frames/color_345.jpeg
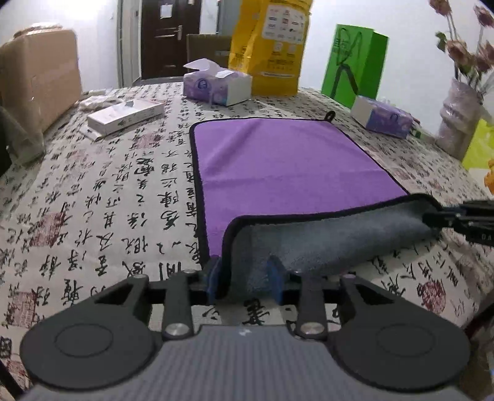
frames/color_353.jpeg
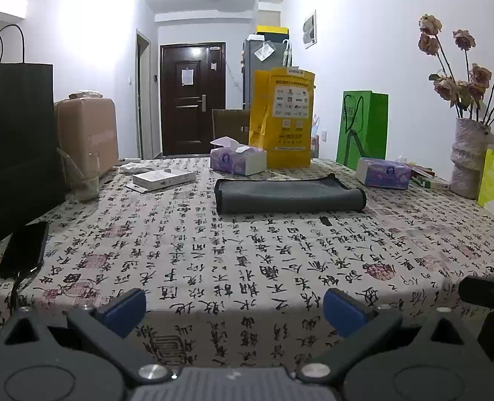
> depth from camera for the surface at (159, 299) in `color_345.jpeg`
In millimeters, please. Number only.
90
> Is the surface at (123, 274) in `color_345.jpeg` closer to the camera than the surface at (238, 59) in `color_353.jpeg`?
yes
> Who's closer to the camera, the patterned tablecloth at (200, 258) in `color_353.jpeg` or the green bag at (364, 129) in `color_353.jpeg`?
patterned tablecloth
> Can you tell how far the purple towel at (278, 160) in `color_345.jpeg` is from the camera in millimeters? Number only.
297
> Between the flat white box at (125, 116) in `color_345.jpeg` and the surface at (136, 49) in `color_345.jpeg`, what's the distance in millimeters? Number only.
4449
